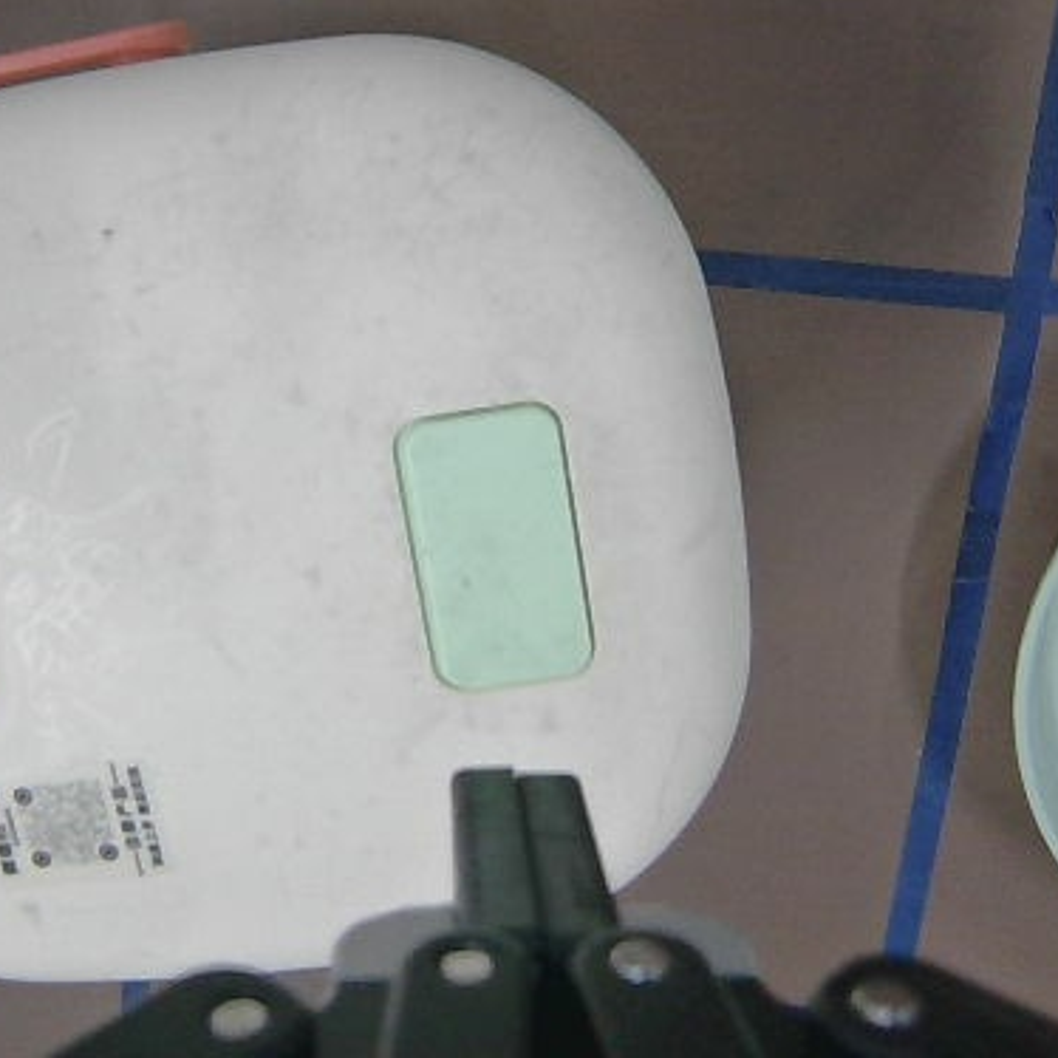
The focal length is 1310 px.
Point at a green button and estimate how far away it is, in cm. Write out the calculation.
Location: (485, 476)
Opposite edges: (474, 410), (514, 681)
Apparent size = √((514 - 474)² + (681 - 410)²) = 274 px
True size ≈ 4.4 cm
Depth = focal length × true size / apparent size = 1310 × 4.4 / 274 = 21.0 cm
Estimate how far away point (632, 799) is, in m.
0.210
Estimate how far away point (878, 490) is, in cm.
38.0
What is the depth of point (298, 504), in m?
0.200
